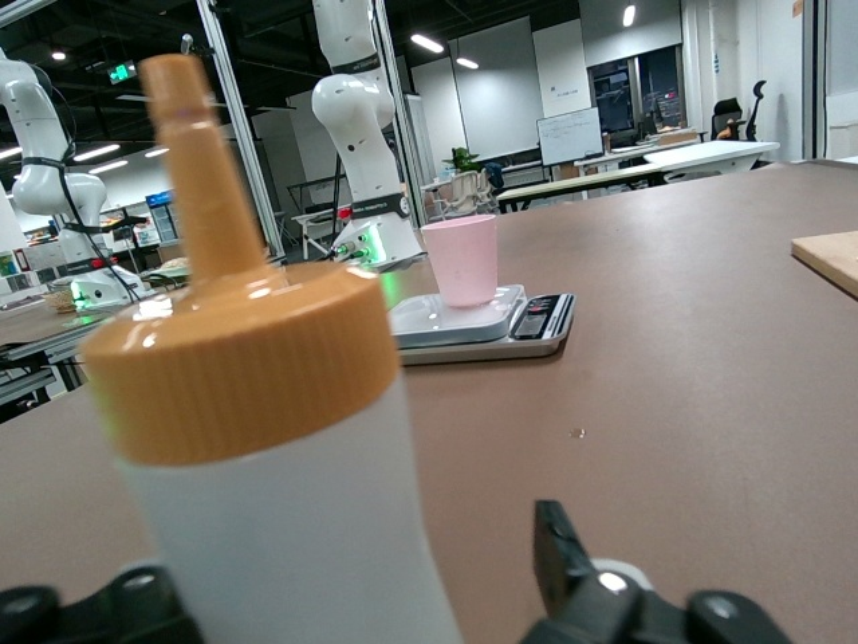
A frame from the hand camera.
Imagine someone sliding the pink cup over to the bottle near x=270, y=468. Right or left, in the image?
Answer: Left.
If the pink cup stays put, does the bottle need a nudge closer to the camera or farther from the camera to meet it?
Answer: Farther.
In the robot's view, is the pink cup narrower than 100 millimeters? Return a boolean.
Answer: True
